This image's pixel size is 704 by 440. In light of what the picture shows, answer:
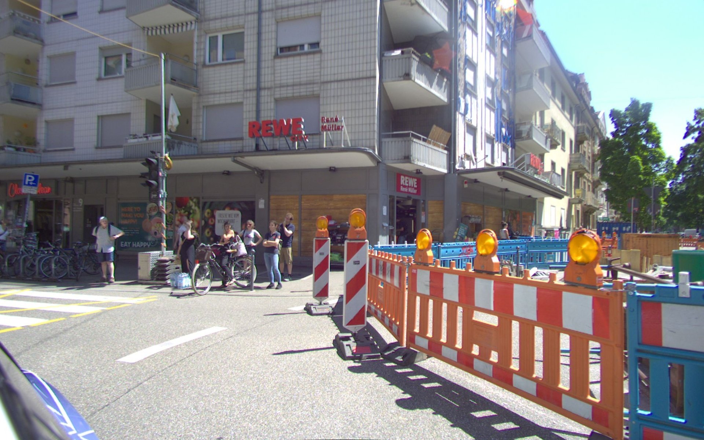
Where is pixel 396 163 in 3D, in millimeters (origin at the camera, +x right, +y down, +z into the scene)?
(1678, -1792, 12237)

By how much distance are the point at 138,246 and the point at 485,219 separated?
14.2 metres

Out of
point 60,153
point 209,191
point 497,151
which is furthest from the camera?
point 497,151

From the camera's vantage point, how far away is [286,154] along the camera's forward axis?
428 inches

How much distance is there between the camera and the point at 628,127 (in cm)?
3228

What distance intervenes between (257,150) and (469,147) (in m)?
8.43

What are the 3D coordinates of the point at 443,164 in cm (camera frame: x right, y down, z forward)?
(362, -195, 1359)

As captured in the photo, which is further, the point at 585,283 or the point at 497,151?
the point at 497,151

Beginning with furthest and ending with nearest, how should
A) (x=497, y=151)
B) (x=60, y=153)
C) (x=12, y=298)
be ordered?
(x=497, y=151)
(x=60, y=153)
(x=12, y=298)

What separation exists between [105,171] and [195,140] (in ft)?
12.0

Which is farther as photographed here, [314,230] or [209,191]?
[209,191]

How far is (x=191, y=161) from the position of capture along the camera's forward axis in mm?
11911

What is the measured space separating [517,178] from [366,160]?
6.43 metres

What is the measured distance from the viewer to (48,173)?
48.0 ft

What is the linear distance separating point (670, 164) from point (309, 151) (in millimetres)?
34588

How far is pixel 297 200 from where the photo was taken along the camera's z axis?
1285 centimetres

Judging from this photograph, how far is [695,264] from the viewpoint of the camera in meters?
13.8

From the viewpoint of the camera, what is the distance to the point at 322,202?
1262 cm

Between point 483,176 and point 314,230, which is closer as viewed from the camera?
point 314,230

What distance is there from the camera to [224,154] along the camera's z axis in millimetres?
13275

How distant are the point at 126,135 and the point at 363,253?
47.1 ft

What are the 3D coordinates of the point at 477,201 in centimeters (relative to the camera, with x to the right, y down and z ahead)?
(546, -72, 1529)

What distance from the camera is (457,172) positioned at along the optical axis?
14255 millimetres
